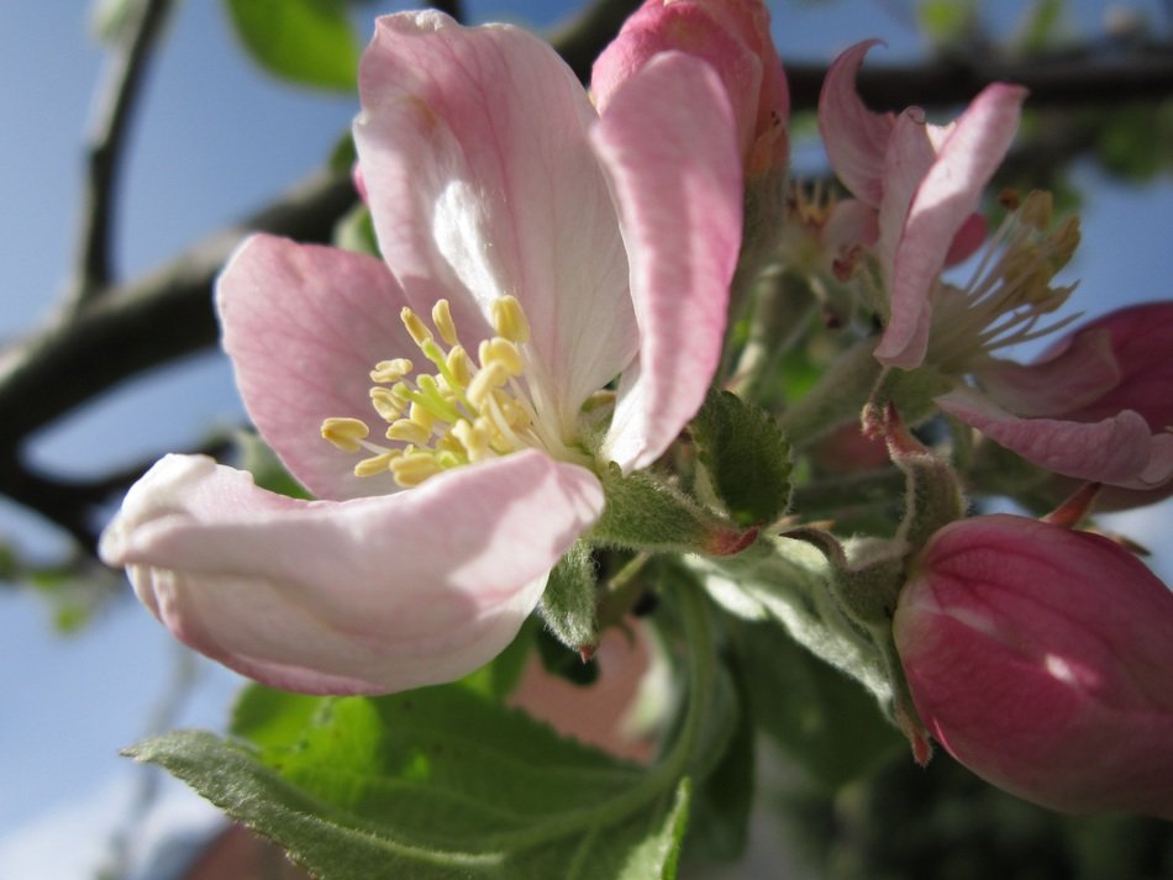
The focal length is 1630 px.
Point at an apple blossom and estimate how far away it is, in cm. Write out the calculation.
Position in the image: (477, 417)
Edges: (240, 669), (669, 52)
Apparent span = √((669 − 240)² + (669 − 52)²) = 751 px
True span ≈ 4.7 cm
Depth = focal length × true span / apparent span = 1630 × 4.7 / 751 = 10.2 cm
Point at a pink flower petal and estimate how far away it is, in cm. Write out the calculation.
Position in the image: (350, 570)
Edges: (109, 563), (598, 515)
Apparent span = √((598 − 109)² + (563 − 515)²) = 491 px
True span ≈ 2.6 cm
Depth = focal length × true span / apparent span = 1630 × 2.6 / 491 = 8.6 cm
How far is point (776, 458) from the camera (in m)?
0.10
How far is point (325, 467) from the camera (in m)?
0.11
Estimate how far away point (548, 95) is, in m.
0.10
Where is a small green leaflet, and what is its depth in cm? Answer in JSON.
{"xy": [743, 458], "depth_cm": 9.7}
